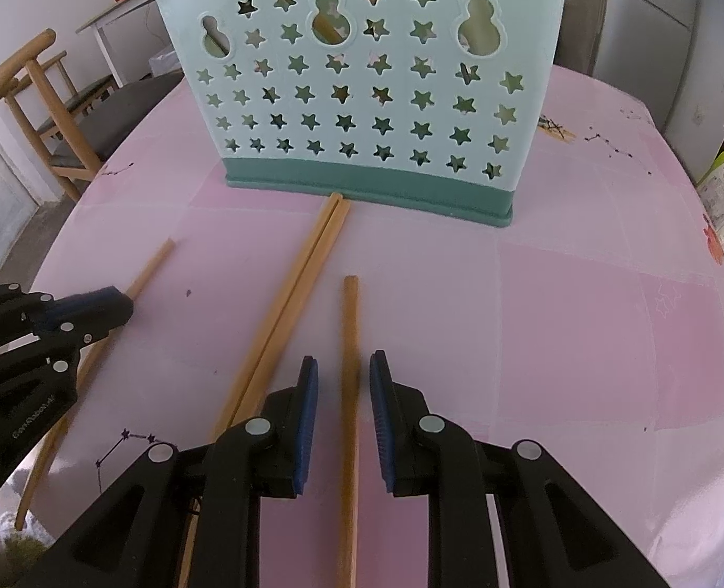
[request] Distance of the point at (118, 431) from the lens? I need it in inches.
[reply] It's 4.6 in away.
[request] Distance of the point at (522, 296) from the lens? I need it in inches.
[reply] It's 5.6 in away.
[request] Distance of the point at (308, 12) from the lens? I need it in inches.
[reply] It's 3.6 in away.
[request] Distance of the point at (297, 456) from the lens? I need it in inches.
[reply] It's 2.8 in away.
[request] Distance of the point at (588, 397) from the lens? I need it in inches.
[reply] It's 4.5 in away.
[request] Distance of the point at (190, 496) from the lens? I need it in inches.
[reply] It's 2.4 in away.
